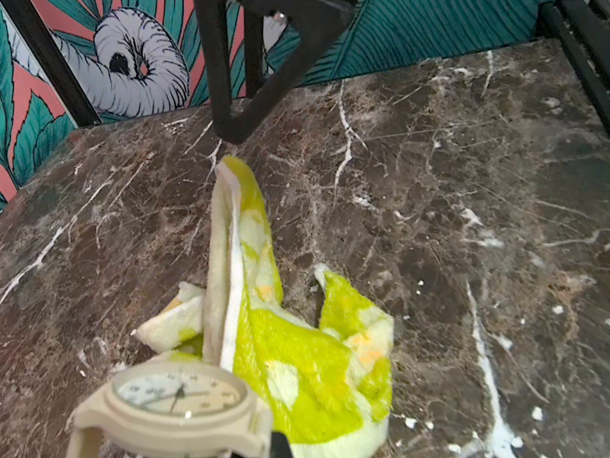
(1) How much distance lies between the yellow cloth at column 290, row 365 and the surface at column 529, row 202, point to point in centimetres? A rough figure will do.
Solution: 23
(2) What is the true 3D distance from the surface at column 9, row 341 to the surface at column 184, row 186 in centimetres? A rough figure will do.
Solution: 23
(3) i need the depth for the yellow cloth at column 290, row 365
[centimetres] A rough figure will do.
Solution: 25
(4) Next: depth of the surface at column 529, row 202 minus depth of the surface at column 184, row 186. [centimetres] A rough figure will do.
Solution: -14
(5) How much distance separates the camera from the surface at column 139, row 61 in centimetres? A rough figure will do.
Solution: 68
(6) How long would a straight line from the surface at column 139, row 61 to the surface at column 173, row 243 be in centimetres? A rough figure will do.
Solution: 40
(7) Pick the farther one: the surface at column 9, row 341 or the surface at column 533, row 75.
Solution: surface at column 533, row 75
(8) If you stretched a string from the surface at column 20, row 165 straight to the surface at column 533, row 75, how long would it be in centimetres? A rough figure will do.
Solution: 71
